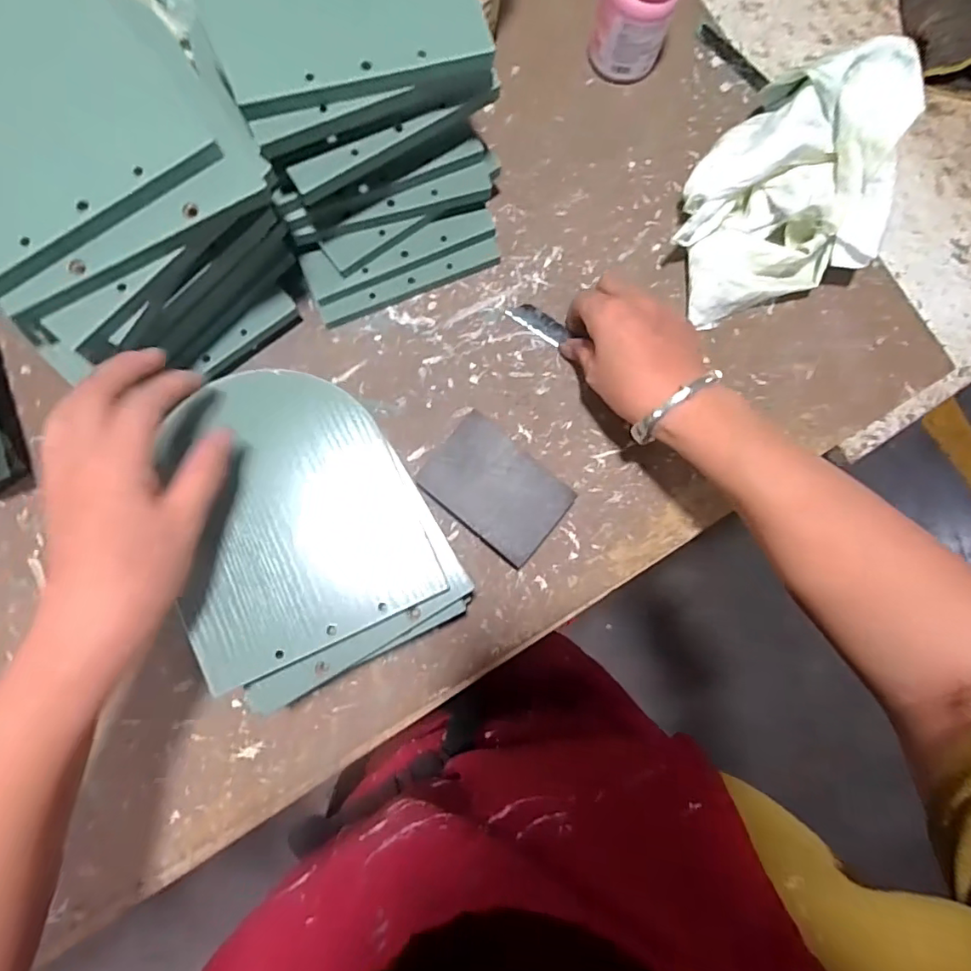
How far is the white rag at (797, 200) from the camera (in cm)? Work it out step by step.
Opposite edges: (910, 39), (699, 329)
Physical size: about 27.0 cm
Apparent size = sqrt((910 - 699)^2 + (329 - 39)^2) = 359 px
Focal length: about 540 px
Depth = focal length * physical size / apparent size = 540 * 27.0 / 359 = 40.6 cm
